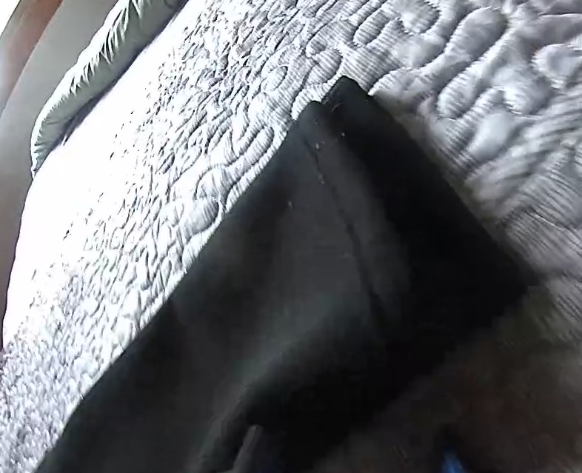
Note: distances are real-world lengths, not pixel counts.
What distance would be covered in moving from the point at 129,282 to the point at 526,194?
261mm

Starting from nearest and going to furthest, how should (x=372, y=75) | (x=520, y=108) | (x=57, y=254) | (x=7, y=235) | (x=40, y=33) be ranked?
(x=520, y=108)
(x=372, y=75)
(x=57, y=254)
(x=40, y=33)
(x=7, y=235)

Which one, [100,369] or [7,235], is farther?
[7,235]

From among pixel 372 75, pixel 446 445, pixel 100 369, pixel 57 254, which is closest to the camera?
pixel 446 445

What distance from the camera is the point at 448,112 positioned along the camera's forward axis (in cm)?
14.3

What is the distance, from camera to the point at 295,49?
245 mm

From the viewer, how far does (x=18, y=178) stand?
198.4 cm

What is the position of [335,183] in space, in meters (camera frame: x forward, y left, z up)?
(0.142, -0.014, 0.017)

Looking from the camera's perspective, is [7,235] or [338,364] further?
[7,235]

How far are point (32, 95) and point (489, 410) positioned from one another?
222.6cm

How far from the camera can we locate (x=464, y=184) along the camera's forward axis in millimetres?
129

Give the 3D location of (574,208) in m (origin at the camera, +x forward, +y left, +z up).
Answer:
(0.101, -0.071, 0.010)

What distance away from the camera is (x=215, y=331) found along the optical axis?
0.572 ft

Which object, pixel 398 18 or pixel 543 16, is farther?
pixel 398 18

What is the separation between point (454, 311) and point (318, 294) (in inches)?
1.56

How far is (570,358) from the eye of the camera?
9.0 cm

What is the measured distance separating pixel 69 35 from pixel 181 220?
6.310 ft

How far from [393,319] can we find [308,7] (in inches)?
8.87

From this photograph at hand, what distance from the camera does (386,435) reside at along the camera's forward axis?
12.0 cm

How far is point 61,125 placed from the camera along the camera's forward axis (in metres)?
1.307

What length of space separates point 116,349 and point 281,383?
0.644 ft

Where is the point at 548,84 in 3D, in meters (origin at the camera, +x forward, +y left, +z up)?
(0.118, -0.074, 0.050)

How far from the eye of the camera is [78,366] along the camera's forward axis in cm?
34.9
